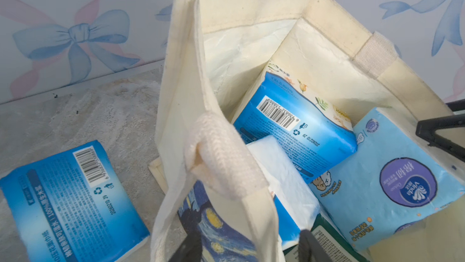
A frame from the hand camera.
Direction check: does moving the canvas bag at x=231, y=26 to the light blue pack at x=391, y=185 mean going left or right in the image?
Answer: right
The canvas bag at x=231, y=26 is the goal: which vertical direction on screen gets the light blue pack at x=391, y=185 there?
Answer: up
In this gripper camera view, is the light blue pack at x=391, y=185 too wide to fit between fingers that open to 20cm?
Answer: no
